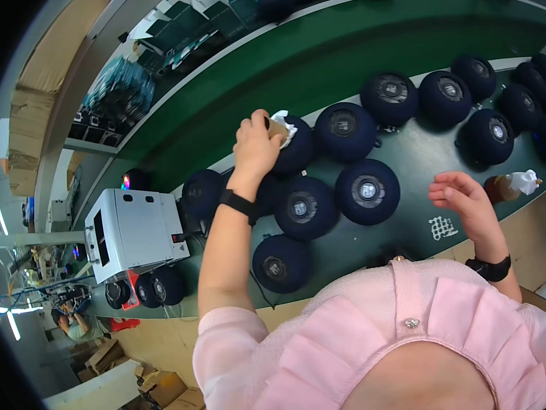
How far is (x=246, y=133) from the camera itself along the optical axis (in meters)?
0.358

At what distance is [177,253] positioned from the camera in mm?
603

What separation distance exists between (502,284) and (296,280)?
0.403 meters

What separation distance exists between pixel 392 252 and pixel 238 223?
0.937 feet

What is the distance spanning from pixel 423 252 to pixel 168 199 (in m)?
0.737

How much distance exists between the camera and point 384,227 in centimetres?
44.1

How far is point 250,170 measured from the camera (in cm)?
32.5

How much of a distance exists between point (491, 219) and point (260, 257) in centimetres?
43.9

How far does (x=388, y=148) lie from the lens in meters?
0.436

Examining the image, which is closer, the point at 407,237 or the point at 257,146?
the point at 257,146

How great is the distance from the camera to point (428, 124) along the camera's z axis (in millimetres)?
394

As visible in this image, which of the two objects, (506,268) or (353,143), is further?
(353,143)

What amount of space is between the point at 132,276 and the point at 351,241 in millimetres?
836

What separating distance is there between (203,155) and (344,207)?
515 mm

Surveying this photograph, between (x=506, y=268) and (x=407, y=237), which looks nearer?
(x=506, y=268)

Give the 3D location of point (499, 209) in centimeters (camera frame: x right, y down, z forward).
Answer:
(50.6, 1.1, 28.4)

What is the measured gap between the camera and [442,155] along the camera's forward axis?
0.385 m

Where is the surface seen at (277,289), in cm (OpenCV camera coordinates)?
(0.5, 18.5, 45.4)

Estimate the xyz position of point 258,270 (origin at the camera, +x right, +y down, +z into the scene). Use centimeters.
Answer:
(-3.5, 14.4, 46.4)

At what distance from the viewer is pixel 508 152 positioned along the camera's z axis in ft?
0.849

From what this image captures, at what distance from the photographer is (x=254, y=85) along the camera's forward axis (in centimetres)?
59.3
